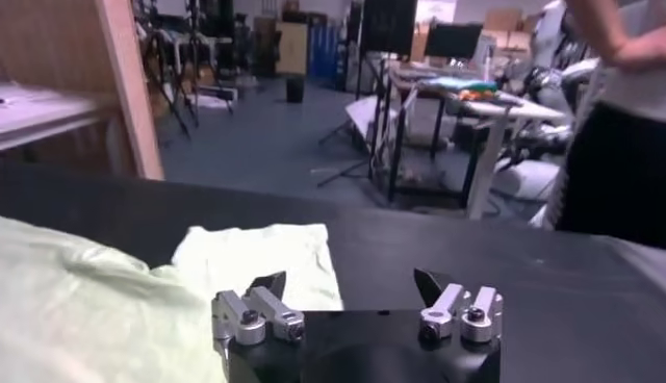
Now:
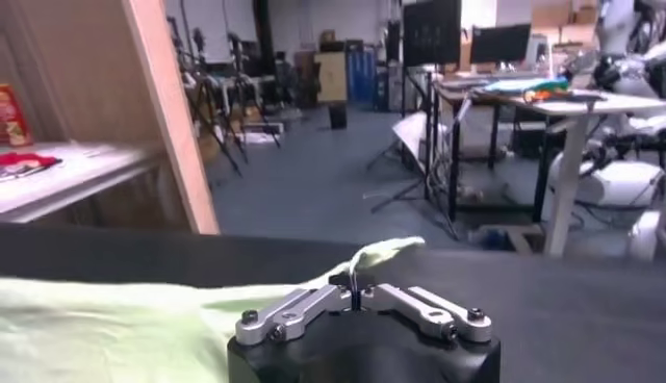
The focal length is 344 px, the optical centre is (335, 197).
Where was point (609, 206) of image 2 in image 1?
[522, 199]
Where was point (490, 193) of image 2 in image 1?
[428, 178]
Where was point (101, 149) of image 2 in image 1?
[46, 95]
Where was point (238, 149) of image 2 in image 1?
[189, 111]
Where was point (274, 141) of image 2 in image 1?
[226, 106]
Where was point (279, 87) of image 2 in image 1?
[236, 52]
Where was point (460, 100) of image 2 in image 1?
[408, 89]
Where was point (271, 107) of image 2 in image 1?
[225, 71]
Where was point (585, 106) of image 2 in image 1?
[503, 109]
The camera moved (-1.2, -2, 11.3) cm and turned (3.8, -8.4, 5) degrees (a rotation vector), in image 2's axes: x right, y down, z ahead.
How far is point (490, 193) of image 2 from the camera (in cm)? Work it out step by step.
Match in image 1: (428, 178)
Lens distortion: small
Corrected for the turn = (428, 178) rotated by (-3.8, 8.4, -5) degrees = (483, 190)
Parallax in x = 483 - 490 = -7 px, too small to triangulate
Depth ≈ 251.0 cm
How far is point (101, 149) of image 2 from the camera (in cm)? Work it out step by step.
Match in image 1: (46, 95)
Lens distortion: small
Corrected for the turn = (46, 95) rotated by (-3.8, 8.4, -5) degrees = (121, 149)
Parallax in x = 121 - 101 = 20 px
Pixels from centre = 121 - 335 = -214 px
Depth = (focal length × move right - pixels from centre × move ahead) / parallax = (344 × (-1.2) - (-214) × 11.3) / 20 = (-412.8 - (-2418.2)) / 20 = 2005.4 / 20 = 100.3 cm
